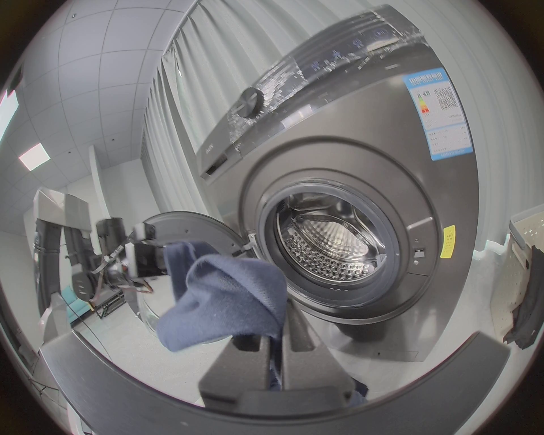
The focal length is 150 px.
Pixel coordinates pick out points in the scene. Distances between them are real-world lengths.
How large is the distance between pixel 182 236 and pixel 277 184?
278 mm

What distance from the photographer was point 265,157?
0.28 metres

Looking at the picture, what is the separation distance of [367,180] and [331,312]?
355 mm

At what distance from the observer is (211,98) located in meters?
0.94

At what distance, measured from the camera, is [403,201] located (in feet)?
0.54

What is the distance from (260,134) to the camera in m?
0.25

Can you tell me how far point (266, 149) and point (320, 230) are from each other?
1.495 feet

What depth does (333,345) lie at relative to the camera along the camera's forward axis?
40.3 centimetres

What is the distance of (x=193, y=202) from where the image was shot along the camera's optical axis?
4.625 ft

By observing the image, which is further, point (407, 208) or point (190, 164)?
point (190, 164)

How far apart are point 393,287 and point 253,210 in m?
0.35

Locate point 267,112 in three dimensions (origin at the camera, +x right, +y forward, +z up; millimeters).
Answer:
(-9, 218, 179)

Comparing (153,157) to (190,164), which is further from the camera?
(153,157)

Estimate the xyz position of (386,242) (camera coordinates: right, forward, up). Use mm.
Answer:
(184, 199, -41)

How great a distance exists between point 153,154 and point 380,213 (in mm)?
3064

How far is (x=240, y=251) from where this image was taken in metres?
0.40

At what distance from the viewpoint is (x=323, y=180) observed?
22.8 centimetres

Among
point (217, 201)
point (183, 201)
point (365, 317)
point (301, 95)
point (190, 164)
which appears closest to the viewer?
point (301, 95)

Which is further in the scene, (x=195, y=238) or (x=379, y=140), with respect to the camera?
(x=195, y=238)

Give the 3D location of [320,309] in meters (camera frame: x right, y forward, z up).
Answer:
(0.136, 0.369, -0.264)

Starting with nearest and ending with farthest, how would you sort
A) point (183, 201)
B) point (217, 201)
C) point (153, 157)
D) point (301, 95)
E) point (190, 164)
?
point (301, 95) < point (217, 201) < point (190, 164) < point (183, 201) < point (153, 157)

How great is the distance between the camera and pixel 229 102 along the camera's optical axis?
0.87 meters

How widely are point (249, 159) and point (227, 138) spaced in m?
0.08
